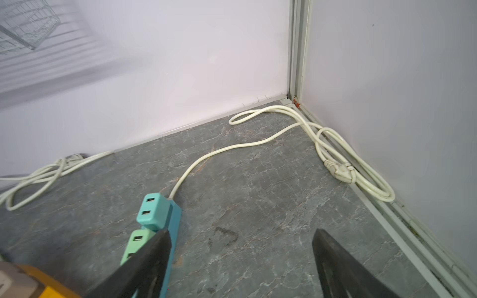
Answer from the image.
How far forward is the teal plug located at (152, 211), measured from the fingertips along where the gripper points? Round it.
Estimated 11 cm.

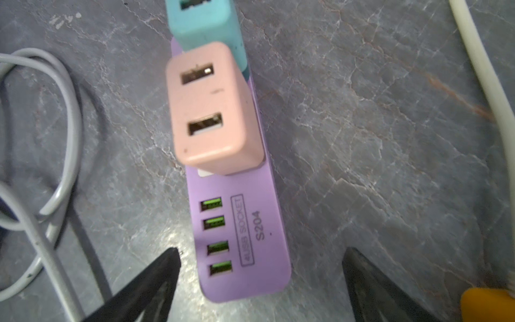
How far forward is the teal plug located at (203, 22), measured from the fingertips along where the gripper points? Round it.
Estimated 2 cm.

